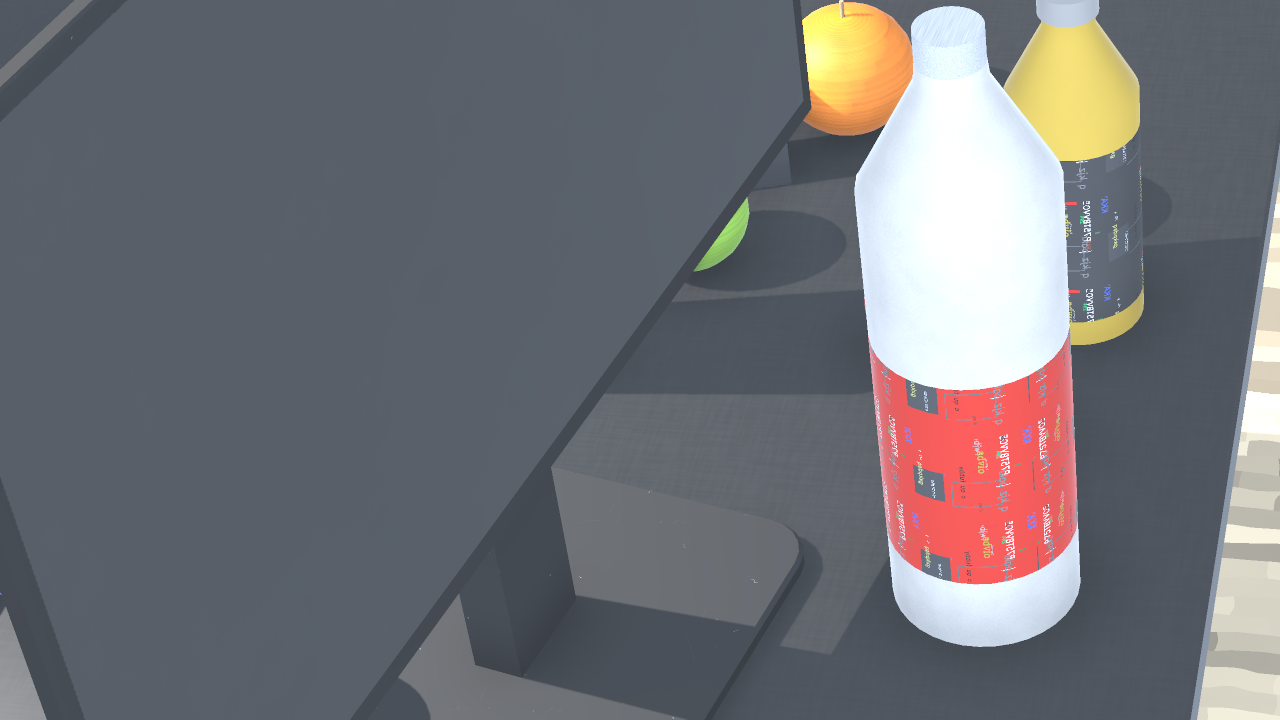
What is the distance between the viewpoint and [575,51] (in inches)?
49.92

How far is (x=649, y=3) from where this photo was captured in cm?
132.4

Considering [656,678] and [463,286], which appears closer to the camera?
[463,286]

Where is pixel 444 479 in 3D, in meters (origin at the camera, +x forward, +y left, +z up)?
(1.238, 0.082, -0.050)

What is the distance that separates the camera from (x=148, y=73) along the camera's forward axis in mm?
991

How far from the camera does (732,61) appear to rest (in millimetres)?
1418

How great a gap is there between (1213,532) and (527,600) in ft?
1.073

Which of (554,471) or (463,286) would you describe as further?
(554,471)

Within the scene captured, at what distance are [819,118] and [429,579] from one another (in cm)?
50.7

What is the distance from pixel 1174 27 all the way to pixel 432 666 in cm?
63.4

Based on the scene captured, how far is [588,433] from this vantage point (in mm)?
1511

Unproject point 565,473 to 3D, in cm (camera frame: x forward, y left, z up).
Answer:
(147.4, 3.7, -5.7)

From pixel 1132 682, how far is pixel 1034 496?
100 millimetres

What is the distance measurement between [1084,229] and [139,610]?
0.598m

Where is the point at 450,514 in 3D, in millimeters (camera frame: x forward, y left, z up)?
(1249, 80, -65)

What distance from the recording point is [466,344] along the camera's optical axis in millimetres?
1232

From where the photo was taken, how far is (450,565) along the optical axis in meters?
1.258

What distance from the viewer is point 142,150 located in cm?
99.7

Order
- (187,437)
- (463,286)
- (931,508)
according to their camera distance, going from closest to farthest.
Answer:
(187,437), (463,286), (931,508)

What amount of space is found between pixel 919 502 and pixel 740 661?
0.117 m

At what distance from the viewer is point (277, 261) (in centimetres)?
108.7

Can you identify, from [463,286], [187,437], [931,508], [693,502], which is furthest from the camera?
[693,502]
